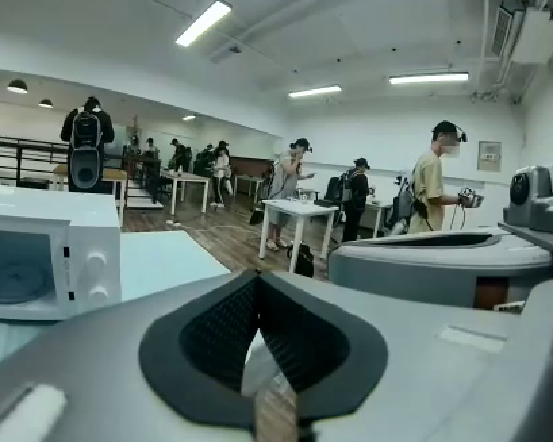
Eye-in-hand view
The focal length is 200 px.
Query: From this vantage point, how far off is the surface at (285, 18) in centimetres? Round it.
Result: 204
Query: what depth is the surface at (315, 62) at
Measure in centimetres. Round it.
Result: 317
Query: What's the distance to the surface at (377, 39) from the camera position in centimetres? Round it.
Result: 221
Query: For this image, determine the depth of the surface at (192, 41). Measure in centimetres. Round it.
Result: 188
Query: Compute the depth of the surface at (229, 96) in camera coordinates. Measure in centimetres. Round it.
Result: 399
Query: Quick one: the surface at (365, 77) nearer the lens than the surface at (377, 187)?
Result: Yes.
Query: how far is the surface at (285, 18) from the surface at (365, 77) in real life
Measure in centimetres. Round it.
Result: 214
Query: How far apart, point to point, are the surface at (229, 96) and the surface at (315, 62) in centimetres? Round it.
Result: 209
